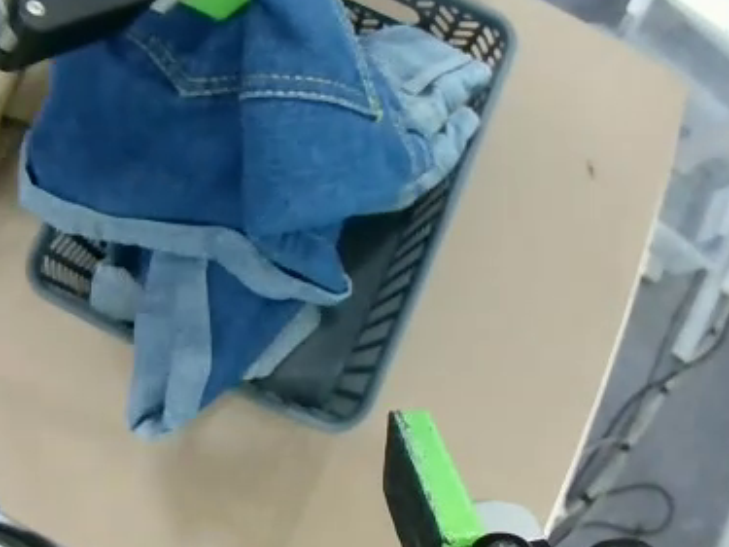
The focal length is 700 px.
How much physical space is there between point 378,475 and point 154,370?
8.63 inches

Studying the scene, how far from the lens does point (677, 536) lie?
147.3 cm

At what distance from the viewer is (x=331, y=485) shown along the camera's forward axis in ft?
1.667

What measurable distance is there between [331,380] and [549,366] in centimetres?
17.6

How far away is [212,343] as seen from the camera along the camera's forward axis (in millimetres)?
356

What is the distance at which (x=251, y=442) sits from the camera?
50.5cm

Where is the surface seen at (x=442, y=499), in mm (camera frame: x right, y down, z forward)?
(13, 37, 113)

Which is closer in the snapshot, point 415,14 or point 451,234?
point 415,14

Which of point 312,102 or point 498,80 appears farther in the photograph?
point 498,80

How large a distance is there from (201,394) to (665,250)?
143.0 centimetres

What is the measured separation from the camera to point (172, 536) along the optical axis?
48.3cm

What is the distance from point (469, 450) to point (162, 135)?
352mm

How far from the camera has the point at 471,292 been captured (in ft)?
1.804

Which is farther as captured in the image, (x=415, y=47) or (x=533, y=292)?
(x=533, y=292)

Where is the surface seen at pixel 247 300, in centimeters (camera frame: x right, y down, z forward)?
(-5.9, 1.4, 35.2)

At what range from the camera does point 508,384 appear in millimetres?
542

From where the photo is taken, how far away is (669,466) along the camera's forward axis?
1500 mm
